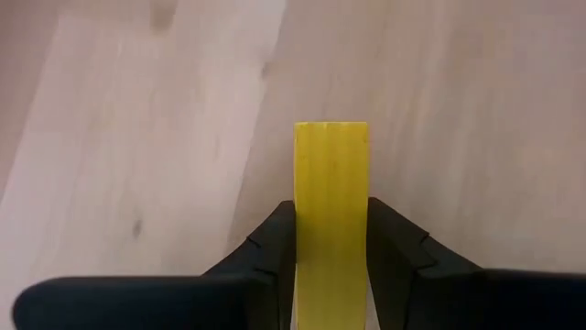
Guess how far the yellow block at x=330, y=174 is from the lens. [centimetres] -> 9 cm
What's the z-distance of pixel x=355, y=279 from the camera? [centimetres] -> 10 cm
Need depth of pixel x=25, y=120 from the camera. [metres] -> 0.12 m
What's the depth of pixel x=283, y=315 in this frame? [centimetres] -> 7 cm
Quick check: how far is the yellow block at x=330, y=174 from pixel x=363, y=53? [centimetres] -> 7 cm
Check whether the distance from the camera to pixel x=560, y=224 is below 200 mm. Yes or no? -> Yes
